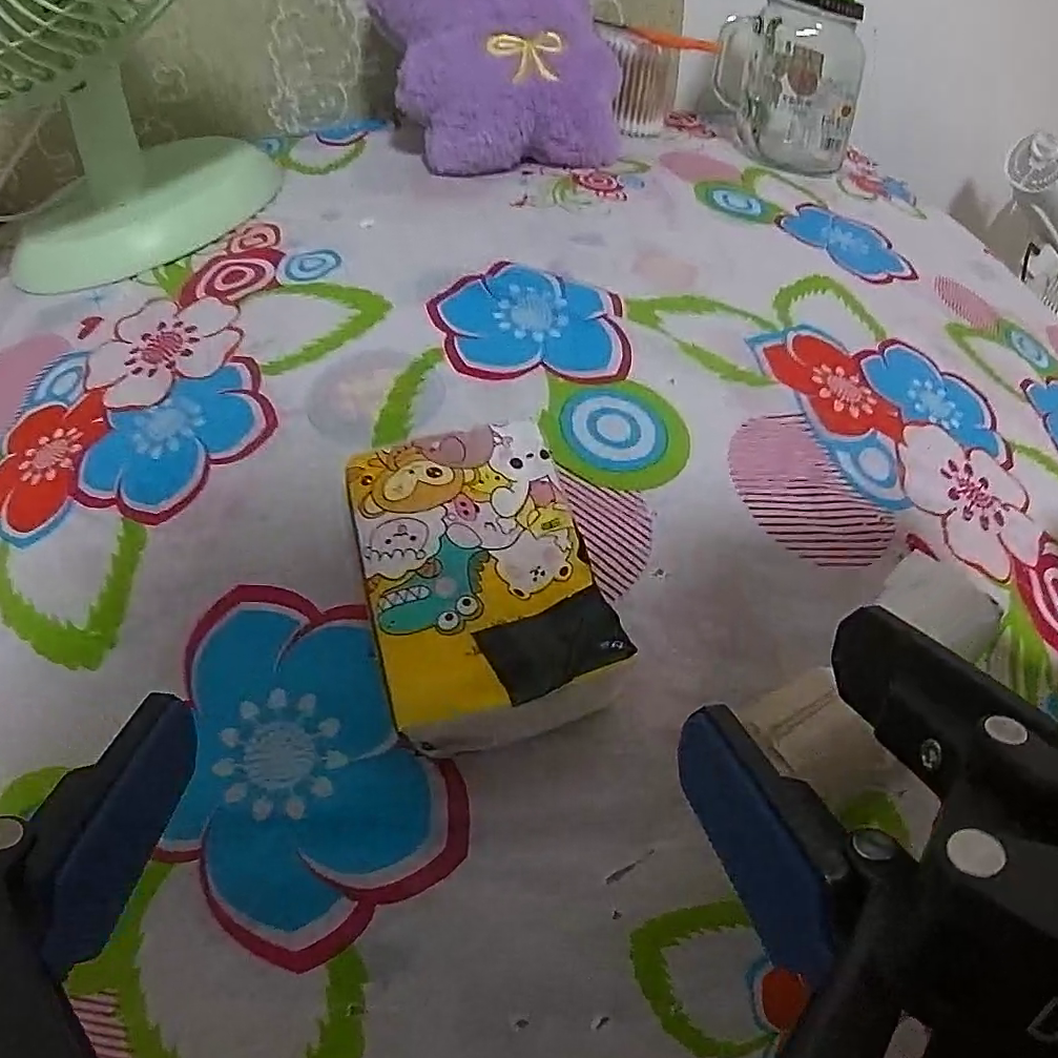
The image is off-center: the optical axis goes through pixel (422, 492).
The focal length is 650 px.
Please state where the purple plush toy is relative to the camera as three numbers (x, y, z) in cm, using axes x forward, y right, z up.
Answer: (28.7, 4.2, 24.1)
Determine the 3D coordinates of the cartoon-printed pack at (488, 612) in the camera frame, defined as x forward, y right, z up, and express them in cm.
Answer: (13.3, 1.1, -1.8)
